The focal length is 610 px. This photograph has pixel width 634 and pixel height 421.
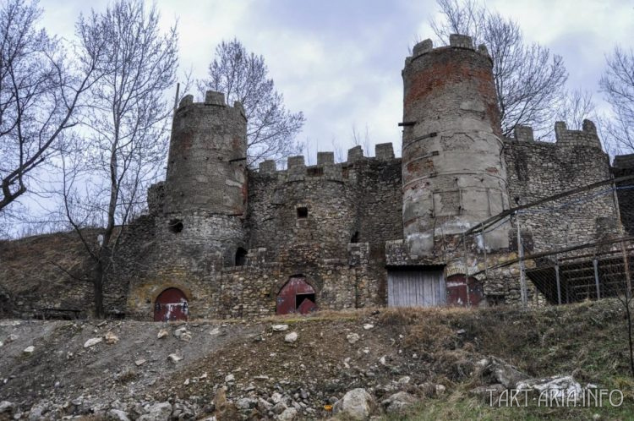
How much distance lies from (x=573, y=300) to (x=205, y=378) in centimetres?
825

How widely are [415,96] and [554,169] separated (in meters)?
6.66

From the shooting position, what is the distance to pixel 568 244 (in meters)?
20.6

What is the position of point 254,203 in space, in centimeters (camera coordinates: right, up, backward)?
(-226, 26, -2211)

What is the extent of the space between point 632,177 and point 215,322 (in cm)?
808

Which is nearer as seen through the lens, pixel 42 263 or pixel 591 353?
pixel 591 353

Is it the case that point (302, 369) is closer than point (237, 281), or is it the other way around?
point (302, 369)

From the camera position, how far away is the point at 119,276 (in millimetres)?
21797

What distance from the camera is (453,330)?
1067 centimetres

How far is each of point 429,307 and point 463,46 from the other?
9.91 m

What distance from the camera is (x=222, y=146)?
2112 cm

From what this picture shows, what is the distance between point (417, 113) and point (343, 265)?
536cm

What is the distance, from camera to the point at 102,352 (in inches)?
456

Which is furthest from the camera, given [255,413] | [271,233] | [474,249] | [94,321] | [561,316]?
[271,233]

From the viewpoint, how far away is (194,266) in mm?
18984

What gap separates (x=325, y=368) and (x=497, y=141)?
11.0m

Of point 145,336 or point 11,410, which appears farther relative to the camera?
point 145,336

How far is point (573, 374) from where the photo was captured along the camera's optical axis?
8.66m

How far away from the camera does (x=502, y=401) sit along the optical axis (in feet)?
26.7

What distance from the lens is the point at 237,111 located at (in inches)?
865

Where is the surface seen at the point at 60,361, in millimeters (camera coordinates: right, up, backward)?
(-4843, -2848, -11484)

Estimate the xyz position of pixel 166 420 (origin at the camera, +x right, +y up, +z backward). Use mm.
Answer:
(-2218, -3105, -8992)

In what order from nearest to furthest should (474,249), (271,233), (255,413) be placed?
1. (255,413)
2. (474,249)
3. (271,233)
